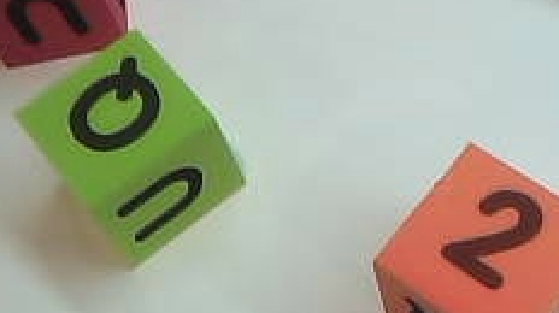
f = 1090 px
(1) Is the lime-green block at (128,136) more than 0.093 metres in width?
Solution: No
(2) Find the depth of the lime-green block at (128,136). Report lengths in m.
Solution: About 0.362 metres
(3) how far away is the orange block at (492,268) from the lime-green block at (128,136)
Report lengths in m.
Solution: About 0.127 metres
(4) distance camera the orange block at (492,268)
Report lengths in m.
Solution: About 0.321 metres
